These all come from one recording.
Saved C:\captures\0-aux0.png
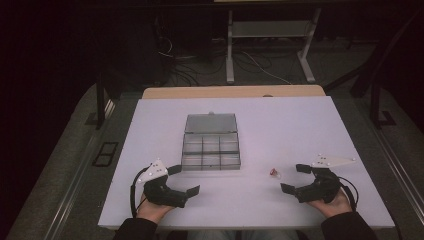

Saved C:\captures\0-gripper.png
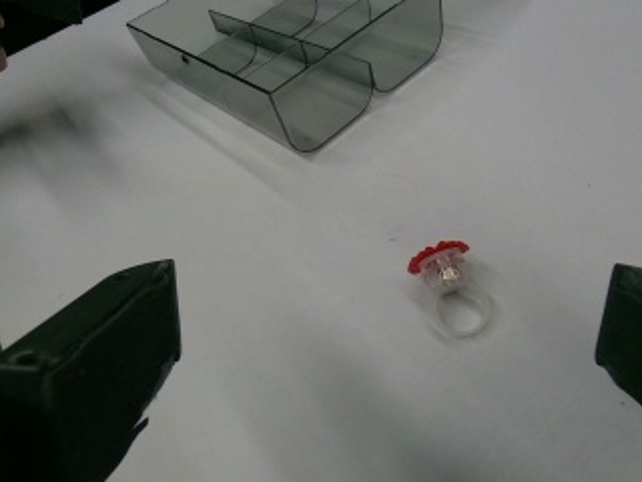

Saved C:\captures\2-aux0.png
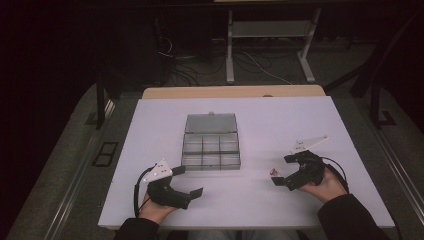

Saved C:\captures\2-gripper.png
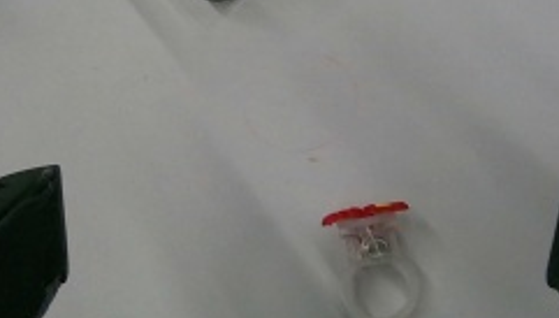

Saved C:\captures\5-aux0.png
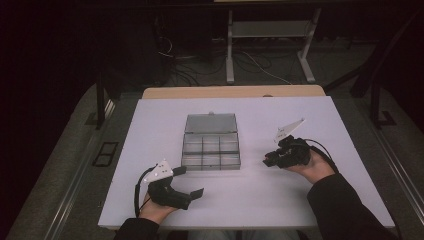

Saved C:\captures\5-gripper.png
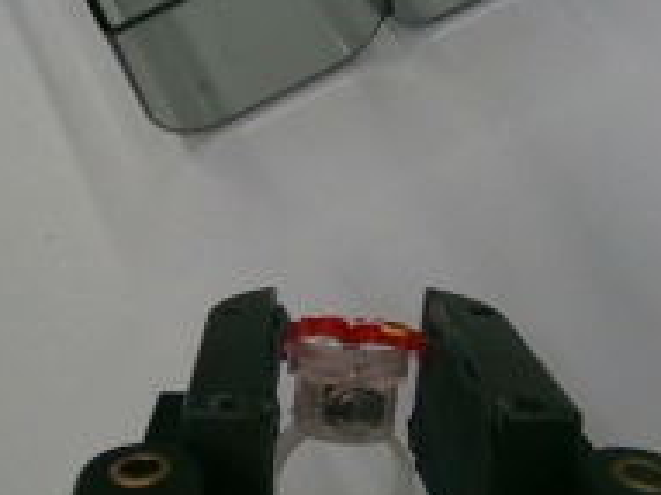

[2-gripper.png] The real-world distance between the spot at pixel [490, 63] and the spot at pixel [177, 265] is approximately 0.122 metres.
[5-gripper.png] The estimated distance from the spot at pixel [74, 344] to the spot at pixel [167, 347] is 0.021 metres.
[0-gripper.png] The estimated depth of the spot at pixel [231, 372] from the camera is 0.170 metres.
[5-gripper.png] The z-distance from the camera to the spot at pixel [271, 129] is 0.184 metres.
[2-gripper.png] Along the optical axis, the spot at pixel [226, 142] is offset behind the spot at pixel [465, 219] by 0.023 metres.
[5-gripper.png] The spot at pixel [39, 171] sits 0.181 metres from the camera.
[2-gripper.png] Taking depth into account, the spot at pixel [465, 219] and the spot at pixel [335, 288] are 0.043 metres apart.
